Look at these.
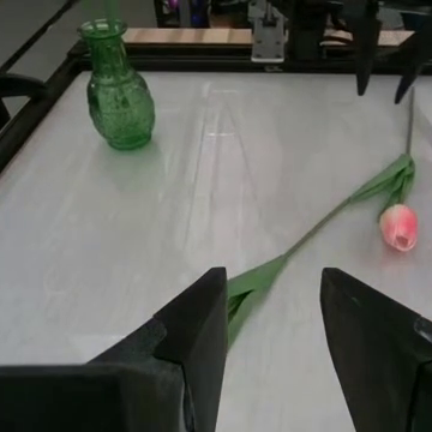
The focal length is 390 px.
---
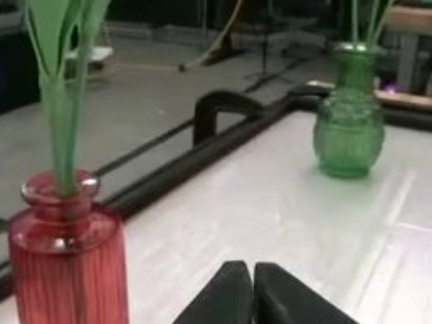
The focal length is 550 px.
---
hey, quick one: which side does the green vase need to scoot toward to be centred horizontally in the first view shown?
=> right
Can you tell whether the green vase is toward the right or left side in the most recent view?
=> right
